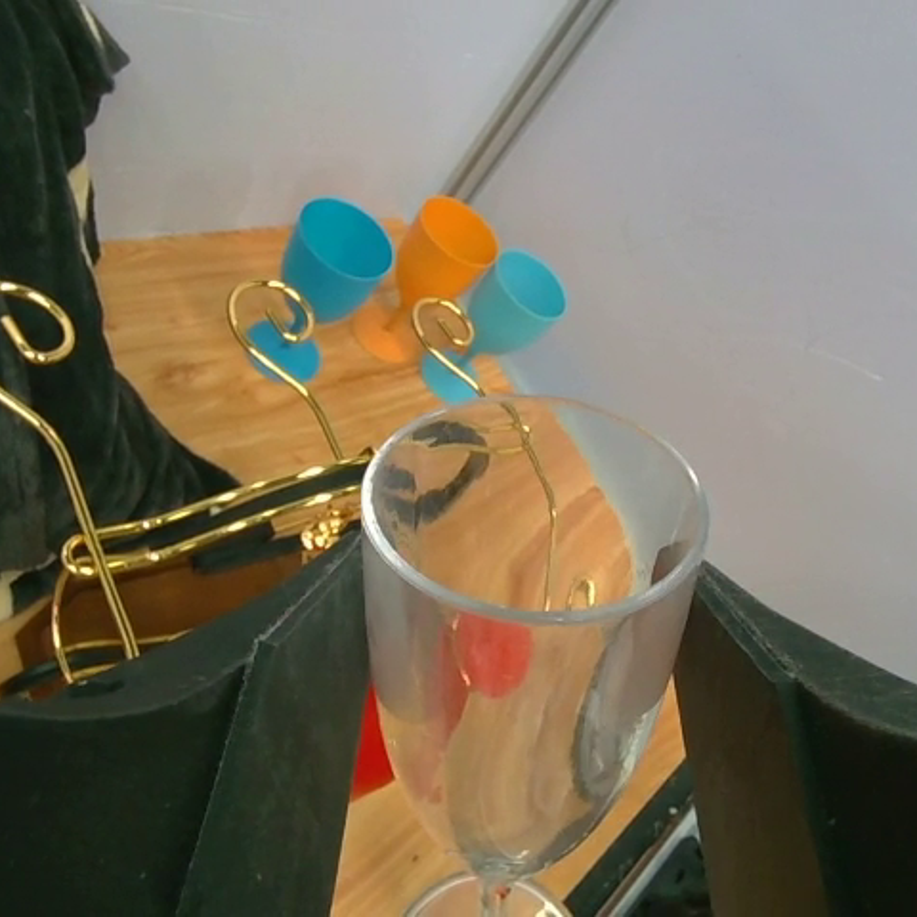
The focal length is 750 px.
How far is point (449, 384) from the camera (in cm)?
83.6
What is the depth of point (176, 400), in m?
0.639
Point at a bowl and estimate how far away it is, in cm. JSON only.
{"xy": [533, 648], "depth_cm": 10.1}
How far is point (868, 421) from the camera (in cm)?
70.6
